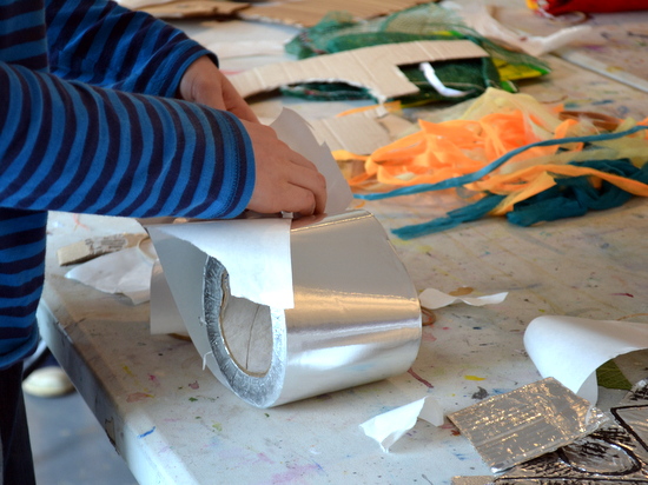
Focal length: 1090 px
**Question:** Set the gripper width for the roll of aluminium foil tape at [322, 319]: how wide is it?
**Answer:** about 4.2 inches

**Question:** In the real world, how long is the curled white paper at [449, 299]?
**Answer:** about 2.5 inches

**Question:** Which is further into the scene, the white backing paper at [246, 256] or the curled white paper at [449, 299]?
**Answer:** the curled white paper

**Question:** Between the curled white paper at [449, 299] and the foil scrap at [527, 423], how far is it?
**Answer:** about 6.8 inches

